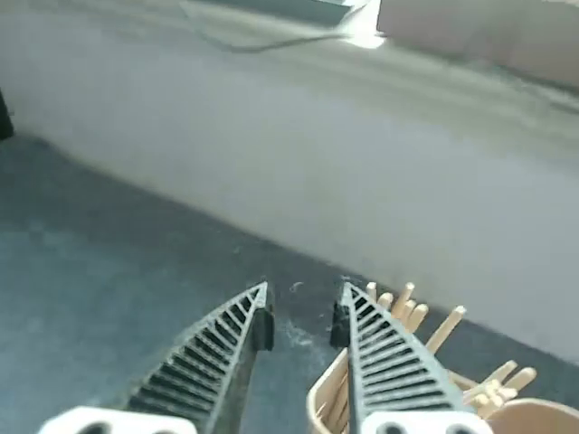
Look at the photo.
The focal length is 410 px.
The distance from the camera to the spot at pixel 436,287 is 45.0 cm.
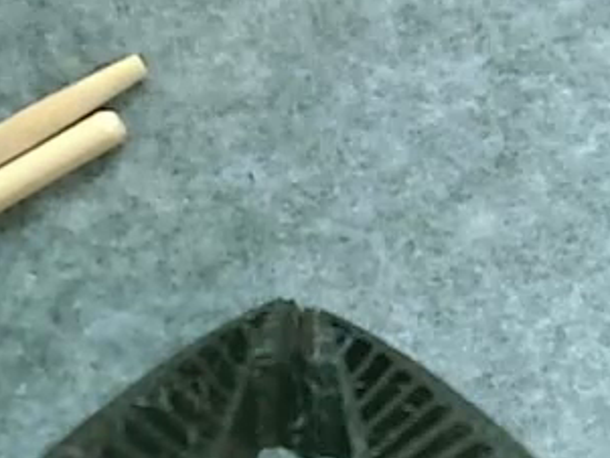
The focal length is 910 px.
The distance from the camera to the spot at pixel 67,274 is 14.3 cm.
